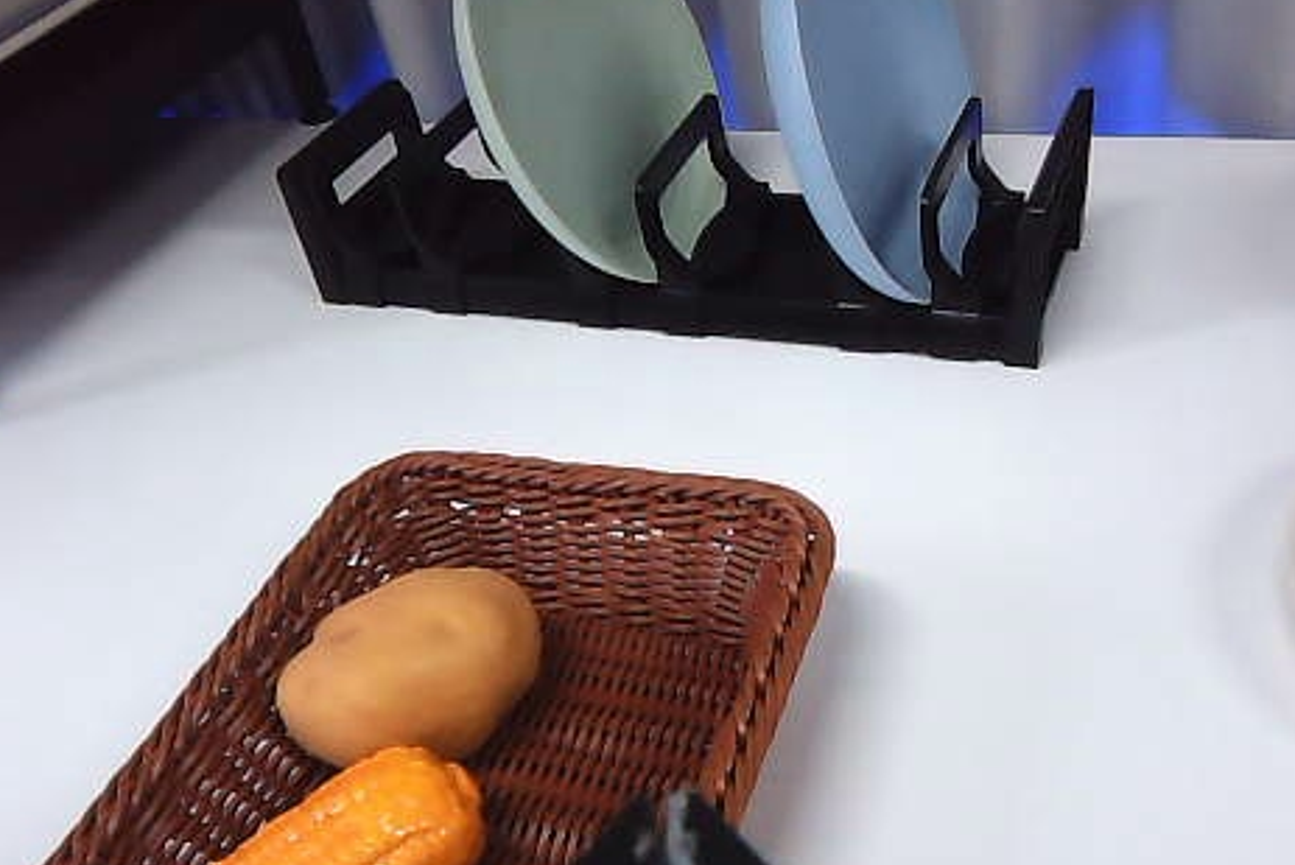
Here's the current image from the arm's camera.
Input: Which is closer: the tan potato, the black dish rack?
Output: the tan potato
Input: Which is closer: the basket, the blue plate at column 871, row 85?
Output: the basket
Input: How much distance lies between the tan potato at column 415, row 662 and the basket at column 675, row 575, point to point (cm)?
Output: 11.0 centimeters
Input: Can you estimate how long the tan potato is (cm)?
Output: 8.6 centimeters
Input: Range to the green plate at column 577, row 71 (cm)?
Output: 64.6 centimeters
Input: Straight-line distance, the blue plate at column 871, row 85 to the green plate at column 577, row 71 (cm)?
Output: 15.3 centimeters
